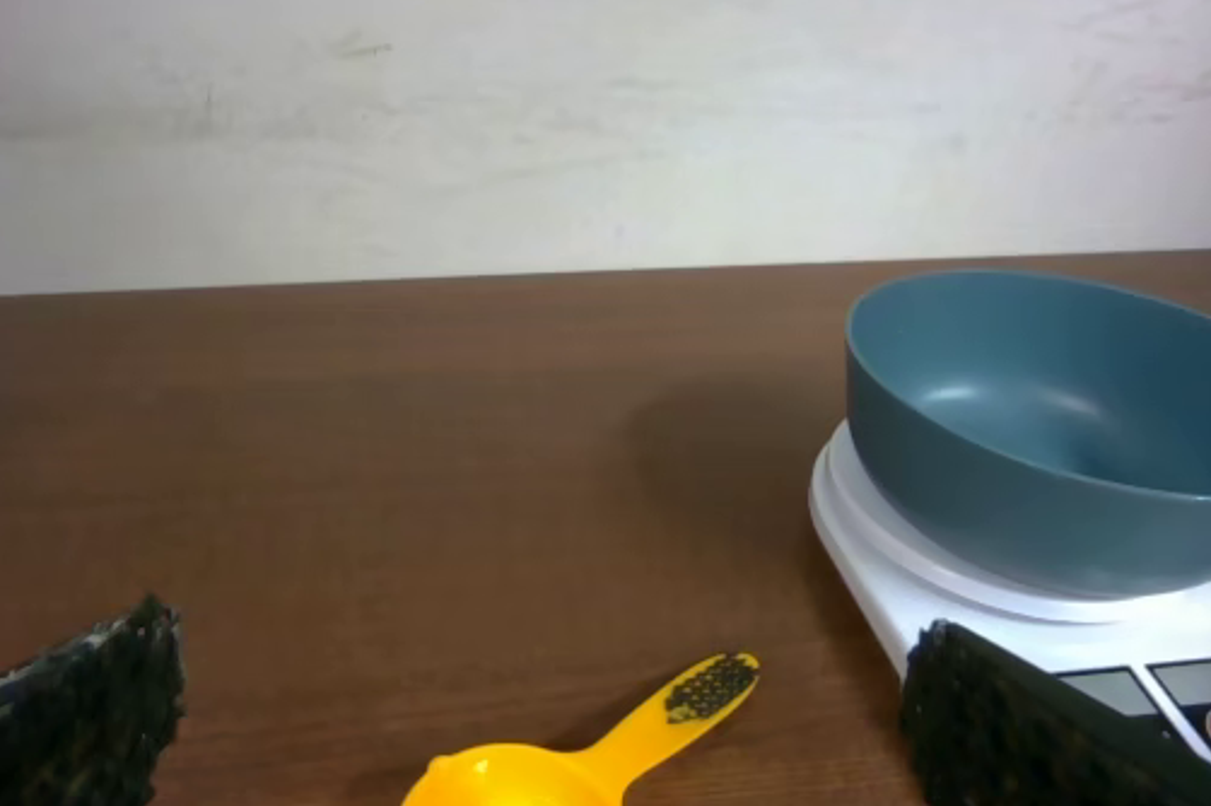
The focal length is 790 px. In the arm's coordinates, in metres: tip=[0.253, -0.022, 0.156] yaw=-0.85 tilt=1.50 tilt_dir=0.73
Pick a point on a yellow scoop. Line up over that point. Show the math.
Yellow scoop: at (502, 778)
Going straight down, the gripper lands: below the image
Error right in the image ≈ -0.017 m
Error up in the image ≈ 0.073 m
Image right, in the arm's axes = (cos(yaw), sin(yaw)) = (cos(-0.85), sin(-0.85)) = (0.660, -0.751)
Image up, in the arm's axes = (-sin(yaw), cos(yaw)) = (0.751, 0.660)
Move = error right * image right + error up * image up = -0.017 * (0.660, -0.751) + 0.073 * (0.751, 0.660) = (0.044, 0.061) m
Target = tip + move = (0.253, -0.022) + (0.044, 0.061) = (0.297, 0.039) m
Length of the move = sqrt(0.044^2 + 0.061^2) = 0.075 m
Lined up to begin with (within 0.02 m)? 0.075 >= 0.02, so no
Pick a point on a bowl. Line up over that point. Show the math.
Bowl: at (1089, 430)
Going straight down, the gripper lands: below the image
Error right in the image ≈ 0.239 m
Error up in the image ≈ 0.231 m
Image right, in the arm's axes = (cos(yaw), sin(yaw)) = (cos(-0.85), sin(-0.85)) = (0.660, -0.751)
Image up, in the arm's axes = (-sin(yaw), cos(yaw)) = (0.751, 0.660)
Move = error right * image right + error up * image up = 0.239 * (0.660, -0.751) + 0.231 * (0.751, 0.660) = (0.331, -0.027) m
Target = tip + move = (0.253, -0.022) + (0.331, -0.027) = (0.584, -0.049) m
Length of the move = sqrt(0.331^2 + (-0.027)^2) = 0.332 m
Lined up to begin with (within 0.02 m)? 0.332 >= 0.02, so no
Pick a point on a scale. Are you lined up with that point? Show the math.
Scale: at (1200, 660)
Going straight down, the gripper lands: below the image
Error right in the image ≈ 0.225 m
Error up in the image ≈ 0.124 m
Image right, in the arm's axes = (cos(yaw), sin(yaw)) = (cos(-0.85), sin(-0.85)) = (0.660, -0.751)
Image up, in the arm's axes = (-sin(yaw), cos(yaw)) = (0.751, 0.660)
Move = error right * image right + error up * image up = 0.225 * (0.660, -0.751) + 0.124 * (0.751, 0.660) = (0.242, -0.087) m
Target = tip + move = (0.253, -0.022) + (0.242, -0.087) = (0.495, -0.109) m
Length of the move = sqrt(0.242^2 + (-0.087)^2) = 0.257 m
Lined up (within 0.02 m)? 0.257 >= 0.02, so no
